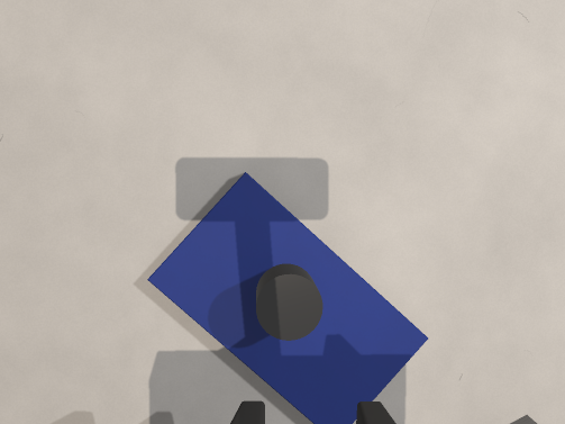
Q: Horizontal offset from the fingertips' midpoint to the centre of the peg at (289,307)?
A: 0.8 inches
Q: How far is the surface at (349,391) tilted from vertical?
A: 90°
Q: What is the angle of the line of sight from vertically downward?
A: 5°
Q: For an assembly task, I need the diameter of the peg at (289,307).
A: 1.0 inches
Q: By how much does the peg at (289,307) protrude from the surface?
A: 0.9 inches
